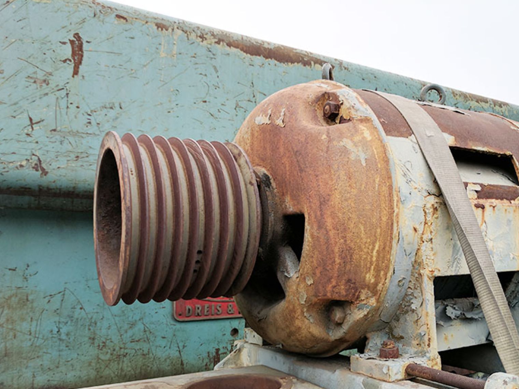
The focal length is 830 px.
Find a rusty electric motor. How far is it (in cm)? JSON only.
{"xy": [320, 215], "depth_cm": 137.9}
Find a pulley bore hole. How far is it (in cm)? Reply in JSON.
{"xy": [108, 220], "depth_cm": 146.9}
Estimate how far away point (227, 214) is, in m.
1.393
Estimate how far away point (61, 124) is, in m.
1.869
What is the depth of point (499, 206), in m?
1.535
